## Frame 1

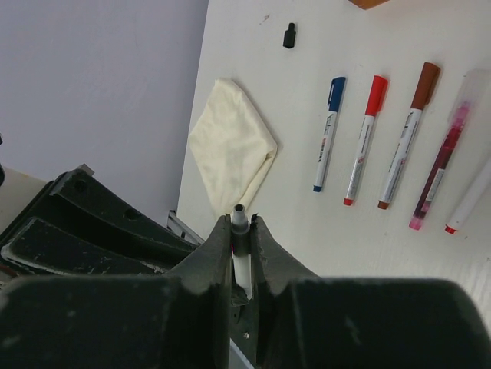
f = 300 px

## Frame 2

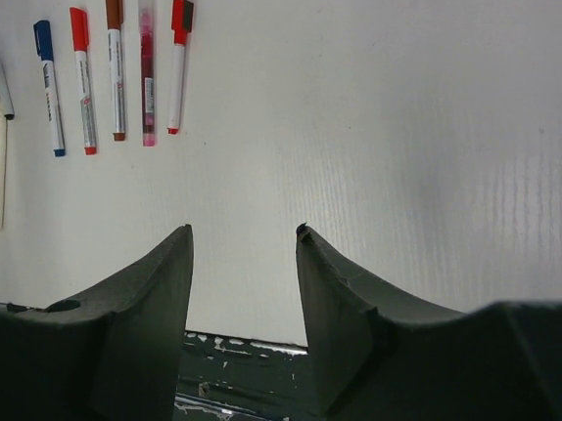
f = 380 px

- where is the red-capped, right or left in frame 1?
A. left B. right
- B
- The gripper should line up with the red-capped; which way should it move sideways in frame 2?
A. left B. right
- A
